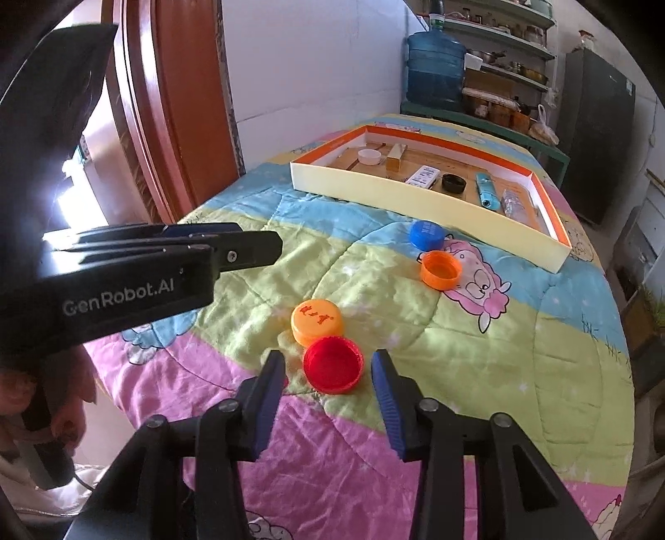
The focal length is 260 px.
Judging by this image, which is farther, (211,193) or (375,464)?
(211,193)

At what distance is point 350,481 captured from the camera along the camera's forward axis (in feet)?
0.31

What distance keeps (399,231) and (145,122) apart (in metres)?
0.32

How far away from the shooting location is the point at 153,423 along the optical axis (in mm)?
61

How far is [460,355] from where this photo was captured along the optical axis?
13.4 cm

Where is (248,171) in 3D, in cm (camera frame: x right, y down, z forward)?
(-11.7, -17.2, 32.5)

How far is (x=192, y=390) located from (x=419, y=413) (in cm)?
12.4

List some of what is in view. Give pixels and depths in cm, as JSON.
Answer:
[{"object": "upturned red cap", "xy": [332, 369], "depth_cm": 13.0}, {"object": "quilt", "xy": [477, 374], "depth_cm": 12.5}, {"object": "orange cap", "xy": [317, 322], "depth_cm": 14.2}]

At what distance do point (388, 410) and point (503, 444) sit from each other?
0.149 feet

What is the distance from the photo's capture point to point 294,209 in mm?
242

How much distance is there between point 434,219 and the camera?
0.22 meters

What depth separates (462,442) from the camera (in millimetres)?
57

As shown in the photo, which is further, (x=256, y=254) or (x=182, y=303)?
(x=256, y=254)

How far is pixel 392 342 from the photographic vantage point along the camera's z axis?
14.4 centimetres

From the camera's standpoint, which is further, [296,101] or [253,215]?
[296,101]

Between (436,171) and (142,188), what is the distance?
47.2 cm

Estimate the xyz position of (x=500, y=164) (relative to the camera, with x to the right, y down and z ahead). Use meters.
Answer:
(0.274, -0.203, 0.305)

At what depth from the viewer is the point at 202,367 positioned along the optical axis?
0.449 feet
